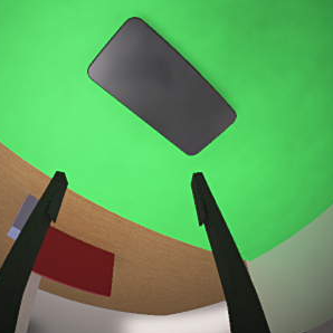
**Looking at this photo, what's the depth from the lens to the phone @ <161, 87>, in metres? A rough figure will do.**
I'd estimate 0.18 metres.

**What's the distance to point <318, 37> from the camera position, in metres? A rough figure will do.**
0.16 metres from the camera.

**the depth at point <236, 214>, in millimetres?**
That's 347 millimetres.

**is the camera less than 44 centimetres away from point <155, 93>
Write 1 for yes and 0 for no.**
1

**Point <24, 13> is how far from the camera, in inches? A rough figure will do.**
Looks like 5 inches.

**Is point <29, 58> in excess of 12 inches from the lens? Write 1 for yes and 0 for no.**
0

